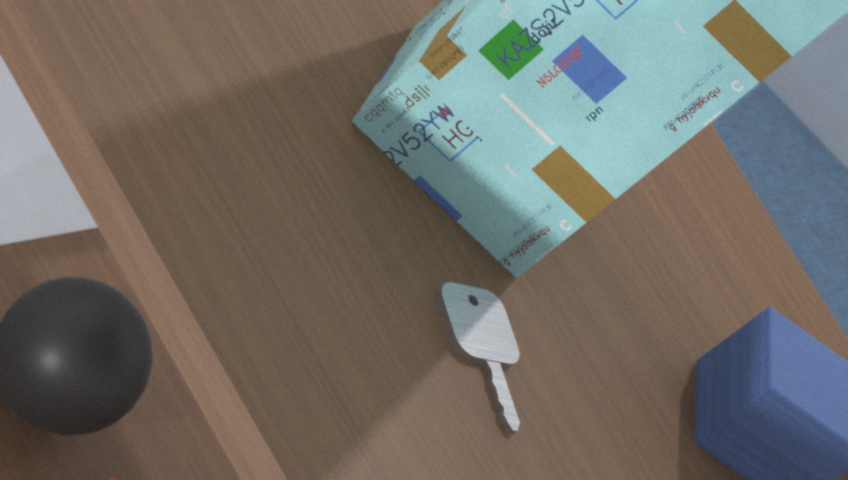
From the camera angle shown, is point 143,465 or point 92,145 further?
point 143,465

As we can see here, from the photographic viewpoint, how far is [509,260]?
2.723 feet

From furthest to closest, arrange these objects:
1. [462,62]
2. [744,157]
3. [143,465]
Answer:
[744,157], [143,465], [462,62]

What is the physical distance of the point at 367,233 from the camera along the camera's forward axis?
2.611 ft

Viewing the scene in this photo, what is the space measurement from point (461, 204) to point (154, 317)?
12.9 cm

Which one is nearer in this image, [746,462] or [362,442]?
[362,442]

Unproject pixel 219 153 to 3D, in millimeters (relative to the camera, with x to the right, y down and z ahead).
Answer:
(-58, -24, 770)

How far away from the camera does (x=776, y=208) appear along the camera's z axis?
11.355ft

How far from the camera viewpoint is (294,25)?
2.726ft

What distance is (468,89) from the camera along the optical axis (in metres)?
0.803

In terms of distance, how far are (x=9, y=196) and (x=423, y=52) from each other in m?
0.689

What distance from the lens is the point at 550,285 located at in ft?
2.769

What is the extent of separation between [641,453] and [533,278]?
0.208ft

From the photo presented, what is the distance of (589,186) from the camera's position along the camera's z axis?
808mm

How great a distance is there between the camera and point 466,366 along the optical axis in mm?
792

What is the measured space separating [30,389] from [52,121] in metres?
0.250

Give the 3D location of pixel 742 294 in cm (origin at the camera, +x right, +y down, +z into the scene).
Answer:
(10.7, 1.8, 91.8)
